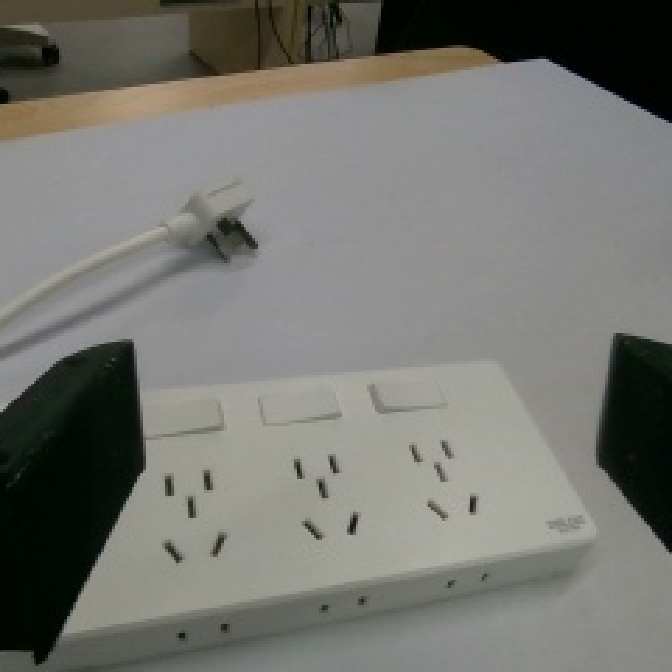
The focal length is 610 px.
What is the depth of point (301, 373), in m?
0.275
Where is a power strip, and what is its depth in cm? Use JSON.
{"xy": [345, 497], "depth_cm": 20.5}
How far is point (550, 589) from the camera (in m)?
0.217
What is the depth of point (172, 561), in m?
0.182
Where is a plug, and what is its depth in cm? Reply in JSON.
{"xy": [205, 219], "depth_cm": 30.5}
